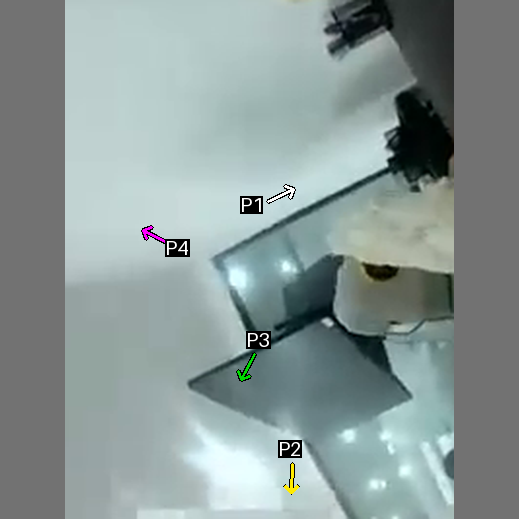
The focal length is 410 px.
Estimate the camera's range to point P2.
~2.63 m

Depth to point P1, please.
~2.17 m

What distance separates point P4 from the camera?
~1.72 m

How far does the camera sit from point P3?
~0.88 m

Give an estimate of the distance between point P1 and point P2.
~2.11 m

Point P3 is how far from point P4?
~1.03 m

